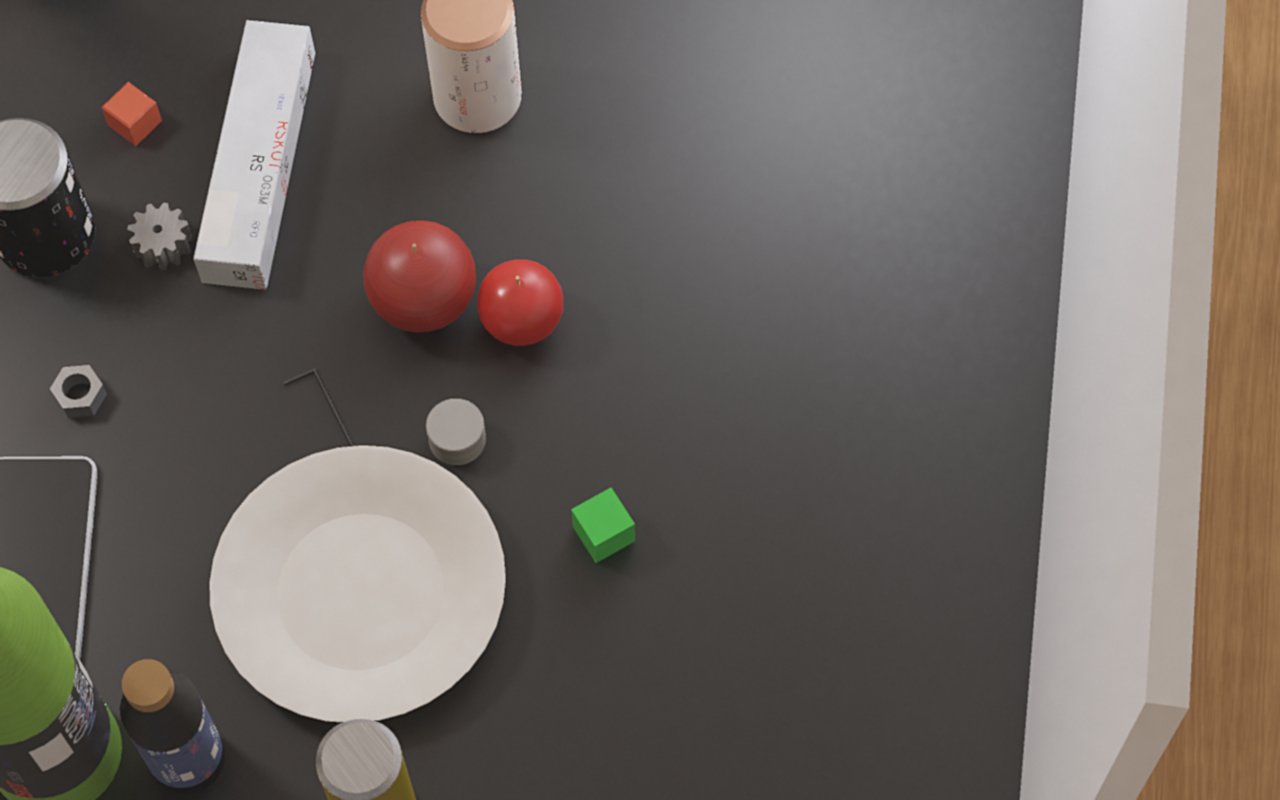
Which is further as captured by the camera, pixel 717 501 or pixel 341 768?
pixel 717 501

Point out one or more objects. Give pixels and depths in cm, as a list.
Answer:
- gear (160, 236): 190.1 cm
- cube (603, 525): 179.4 cm

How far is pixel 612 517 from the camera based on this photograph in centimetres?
179.6

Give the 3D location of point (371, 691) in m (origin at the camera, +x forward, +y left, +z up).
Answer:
(1.765, 0.181, -0.196)

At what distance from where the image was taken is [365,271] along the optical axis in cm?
185.7

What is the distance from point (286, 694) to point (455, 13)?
1.626 feet

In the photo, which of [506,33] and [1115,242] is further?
[506,33]

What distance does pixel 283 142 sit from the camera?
1916 mm

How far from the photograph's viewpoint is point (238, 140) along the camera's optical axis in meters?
1.917

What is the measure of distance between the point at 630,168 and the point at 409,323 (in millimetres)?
219

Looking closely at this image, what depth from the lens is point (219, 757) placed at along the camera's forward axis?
1.740m

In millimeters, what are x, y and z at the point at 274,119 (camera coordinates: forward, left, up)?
(1924, 269, 206)

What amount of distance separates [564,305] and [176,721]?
0.442m

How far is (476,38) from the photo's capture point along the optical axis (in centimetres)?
185.4

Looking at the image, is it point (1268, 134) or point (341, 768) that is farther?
point (1268, 134)

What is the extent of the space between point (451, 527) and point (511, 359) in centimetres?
14.1

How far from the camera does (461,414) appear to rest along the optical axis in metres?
1.836

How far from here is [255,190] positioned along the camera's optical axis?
1.899 metres
